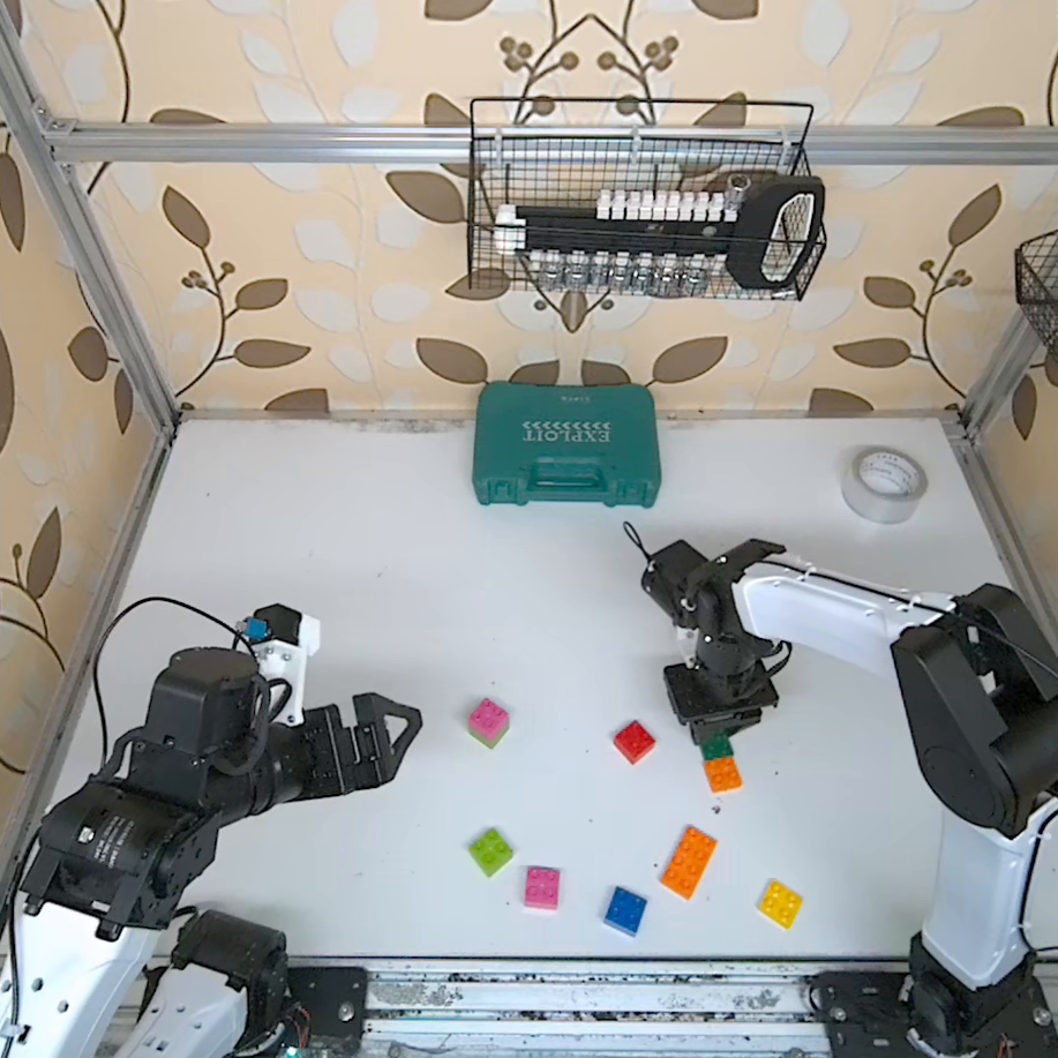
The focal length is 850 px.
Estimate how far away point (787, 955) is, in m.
0.793
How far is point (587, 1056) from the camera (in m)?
0.745
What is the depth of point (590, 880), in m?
0.826
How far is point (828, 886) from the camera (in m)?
0.835
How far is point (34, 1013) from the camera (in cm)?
43.6
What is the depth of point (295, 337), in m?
1.156
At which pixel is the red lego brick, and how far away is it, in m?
(633, 741), 0.905 m
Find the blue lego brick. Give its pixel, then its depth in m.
(625, 908), 0.802 m
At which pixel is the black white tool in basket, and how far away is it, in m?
(765, 231), 0.848 m
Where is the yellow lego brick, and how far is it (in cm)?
(781, 905), 81.2 cm
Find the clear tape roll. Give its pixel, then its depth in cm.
(880, 484), 114.3 cm
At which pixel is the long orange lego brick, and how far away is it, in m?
(685, 868), 0.829 m
